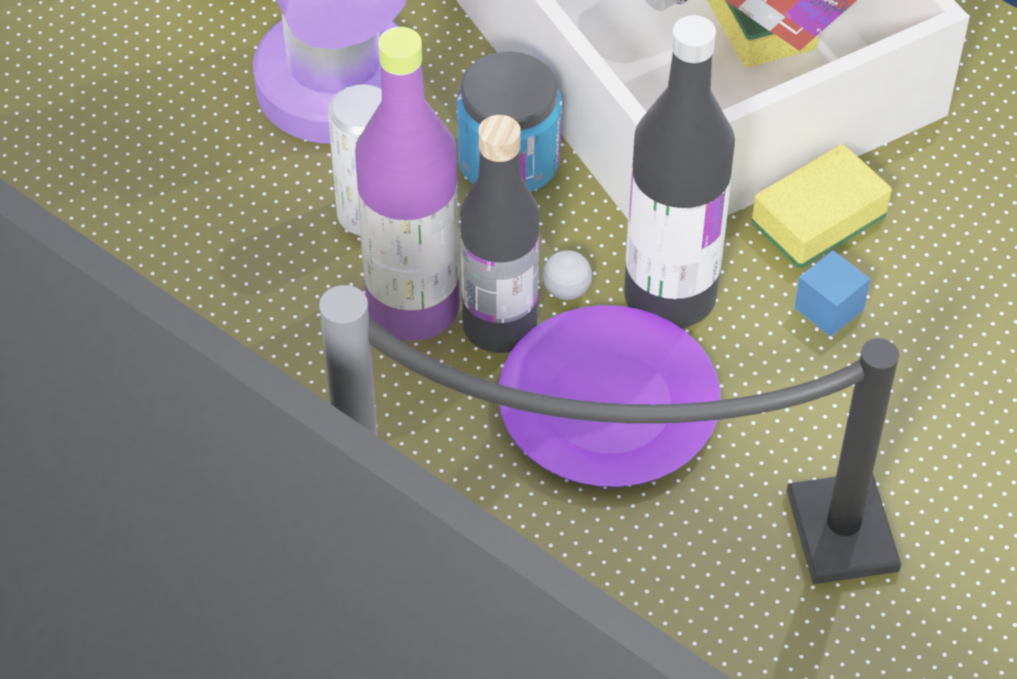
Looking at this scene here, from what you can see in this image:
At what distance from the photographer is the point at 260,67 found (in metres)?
2.026

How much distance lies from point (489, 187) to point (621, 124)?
19.3cm

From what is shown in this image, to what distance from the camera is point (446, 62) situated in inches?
81.80

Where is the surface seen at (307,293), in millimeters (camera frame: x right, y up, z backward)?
(-164, 37, -1923)

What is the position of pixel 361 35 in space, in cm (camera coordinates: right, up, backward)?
(-12.1, 24.9, -193.8)

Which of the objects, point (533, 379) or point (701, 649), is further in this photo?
point (533, 379)

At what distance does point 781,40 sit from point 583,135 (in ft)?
0.683

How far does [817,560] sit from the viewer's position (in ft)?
5.755

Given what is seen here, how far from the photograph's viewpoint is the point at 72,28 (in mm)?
2102

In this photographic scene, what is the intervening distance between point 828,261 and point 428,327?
324 millimetres

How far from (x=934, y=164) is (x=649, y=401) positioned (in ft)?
1.159

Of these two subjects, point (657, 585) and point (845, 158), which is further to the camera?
point (845, 158)

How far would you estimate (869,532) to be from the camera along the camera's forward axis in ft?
5.805

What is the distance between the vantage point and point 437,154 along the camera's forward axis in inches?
68.68

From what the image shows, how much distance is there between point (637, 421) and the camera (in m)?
1.611

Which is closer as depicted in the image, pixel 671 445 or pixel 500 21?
pixel 671 445

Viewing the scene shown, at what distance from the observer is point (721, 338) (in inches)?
74.67
